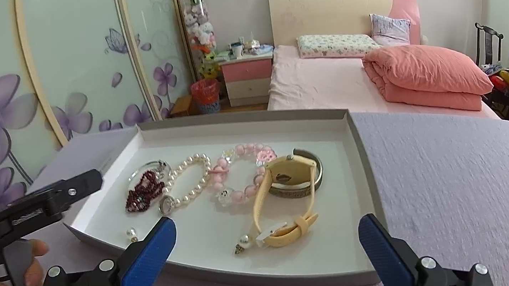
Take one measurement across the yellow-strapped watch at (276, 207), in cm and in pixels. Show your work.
Actual span ≈ 5.3 cm
Endpoints: (255, 199), (314, 221)
Span in the image = √((314 − 255)² + (221 − 199)²) = 63 px
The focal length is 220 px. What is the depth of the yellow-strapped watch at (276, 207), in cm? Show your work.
Depth = focal length × actual span / span in the image = 220 × 5.3 / 63 = 18.5 cm
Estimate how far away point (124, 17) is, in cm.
102.2
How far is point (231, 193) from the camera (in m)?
0.21
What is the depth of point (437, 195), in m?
0.18
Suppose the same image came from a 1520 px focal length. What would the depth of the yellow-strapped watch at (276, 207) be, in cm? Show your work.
Depth = focal length × actual span / span in the image = 1520 × 5.3 / 63 = 127.9 cm
